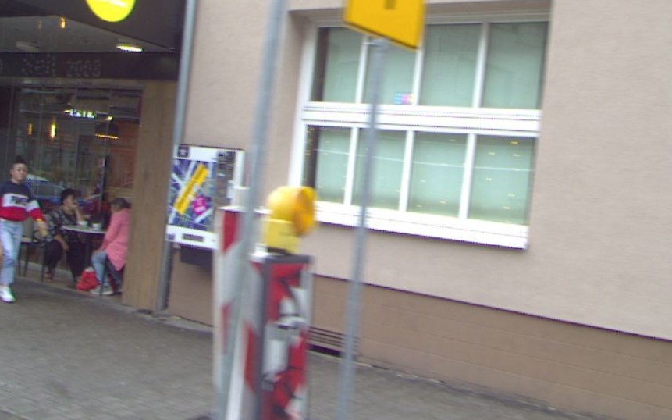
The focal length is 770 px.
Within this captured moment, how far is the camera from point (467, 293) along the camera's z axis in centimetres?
672

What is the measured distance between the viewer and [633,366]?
596 cm

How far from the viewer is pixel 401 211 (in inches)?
298

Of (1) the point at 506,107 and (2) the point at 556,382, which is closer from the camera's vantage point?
(2) the point at 556,382

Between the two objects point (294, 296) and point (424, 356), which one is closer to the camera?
point (294, 296)

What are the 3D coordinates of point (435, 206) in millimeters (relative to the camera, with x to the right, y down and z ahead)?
(980, -31, 7521)

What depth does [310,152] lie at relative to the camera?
333 inches

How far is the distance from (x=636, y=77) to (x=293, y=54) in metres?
3.53

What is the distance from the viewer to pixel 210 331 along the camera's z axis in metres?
8.22

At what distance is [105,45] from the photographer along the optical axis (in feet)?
29.5

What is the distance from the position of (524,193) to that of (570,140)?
2.77 feet

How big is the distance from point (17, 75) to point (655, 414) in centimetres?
882

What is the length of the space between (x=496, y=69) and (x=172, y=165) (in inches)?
144

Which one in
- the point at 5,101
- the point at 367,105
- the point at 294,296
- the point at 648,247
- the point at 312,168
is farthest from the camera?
the point at 5,101

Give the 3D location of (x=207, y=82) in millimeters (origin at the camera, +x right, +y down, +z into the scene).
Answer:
(-1414, -1350, 8547)

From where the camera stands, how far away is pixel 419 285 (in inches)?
275

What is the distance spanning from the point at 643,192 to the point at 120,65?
6268 mm

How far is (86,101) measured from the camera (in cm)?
1133

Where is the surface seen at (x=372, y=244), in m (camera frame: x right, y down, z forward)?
(0.35, 0.32, 7.27)

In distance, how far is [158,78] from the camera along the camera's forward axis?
355 inches

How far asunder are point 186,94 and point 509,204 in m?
3.77

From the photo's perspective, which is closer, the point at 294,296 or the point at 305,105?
the point at 294,296

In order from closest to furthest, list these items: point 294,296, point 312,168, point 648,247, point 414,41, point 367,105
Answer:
point 294,296 → point 414,41 → point 648,247 → point 367,105 → point 312,168
